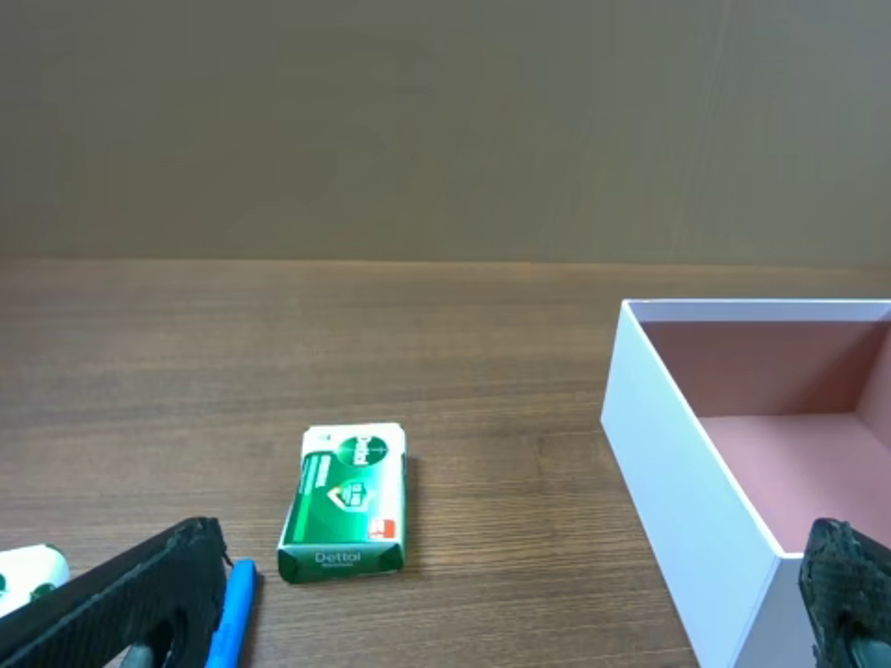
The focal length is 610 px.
- forward gap from the fingertips along the approach axis to the green packet near [340, 540]: 136 millimetres
- sideways alignment to the box near [799, 411]: 200 millimetres right
- jaws-to-pen near [242, 583] translation: 124 millimetres left, 148 millimetres down, 123 millimetres forward
- gripper advance to level with the box near [799, 411]: 289 millimetres
- the green packet near [340, 540] lateral position vs fingertips: 81 millimetres left
